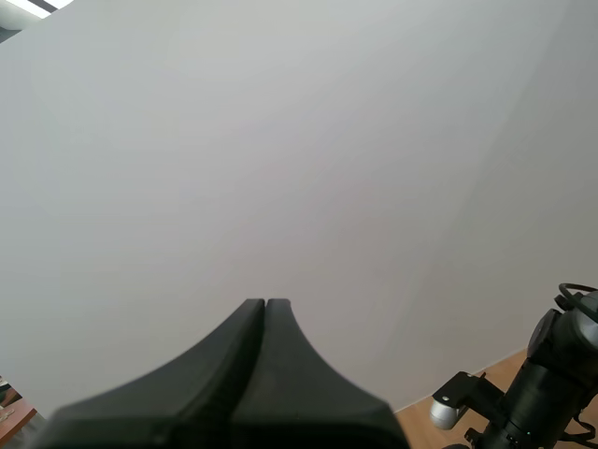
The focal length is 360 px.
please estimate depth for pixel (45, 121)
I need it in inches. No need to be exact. Somewhere near 19 in.
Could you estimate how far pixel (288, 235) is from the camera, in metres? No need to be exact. Depth: 0.54 m.
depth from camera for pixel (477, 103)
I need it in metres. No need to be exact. 0.51 m.
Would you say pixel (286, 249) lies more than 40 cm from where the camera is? Yes.
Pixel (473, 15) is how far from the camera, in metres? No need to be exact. It's 0.47 m away.
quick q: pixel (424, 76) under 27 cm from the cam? No.
